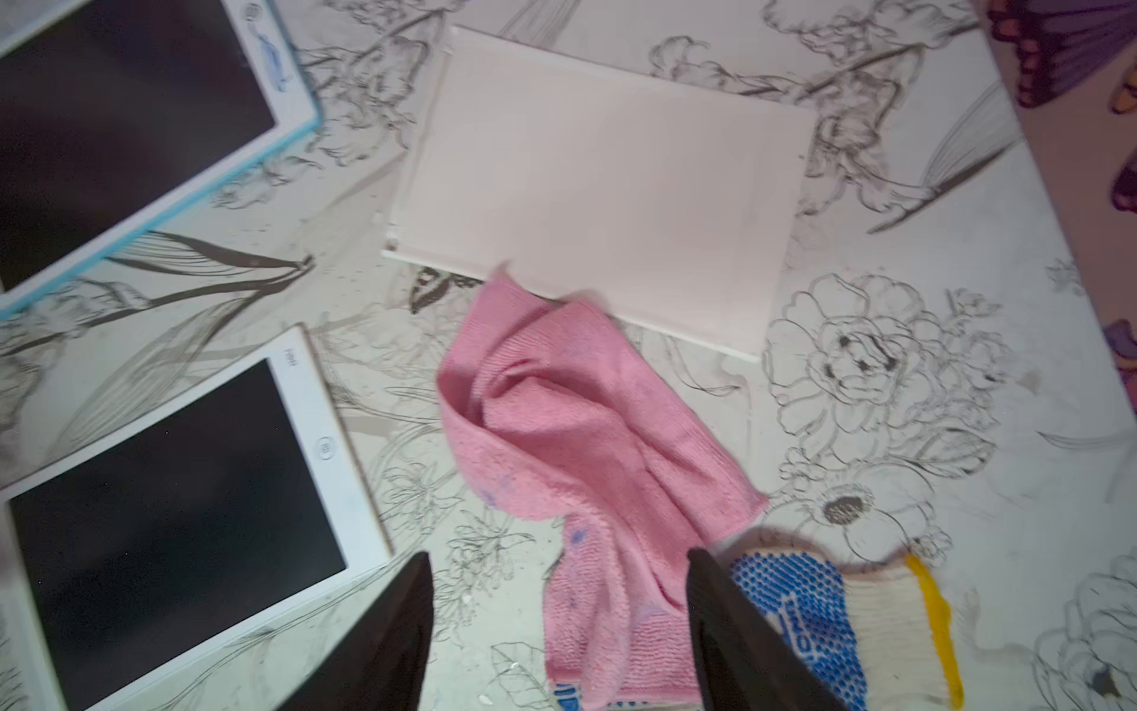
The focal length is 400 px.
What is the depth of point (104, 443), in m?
0.275
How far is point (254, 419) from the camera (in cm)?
26.7
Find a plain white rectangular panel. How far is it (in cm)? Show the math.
Location: (591, 183)
Edge pixels: (412, 147), (789, 238)
Apparent size = sqrt((789 - 412)**2 + (238 - 147)**2) = 388 px
True size ~ 25.5 cm
Distance from the camera = focal length * true size / apparent size = 400 * 25.5 / 388 = 26.3 cm
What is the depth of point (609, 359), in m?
0.253
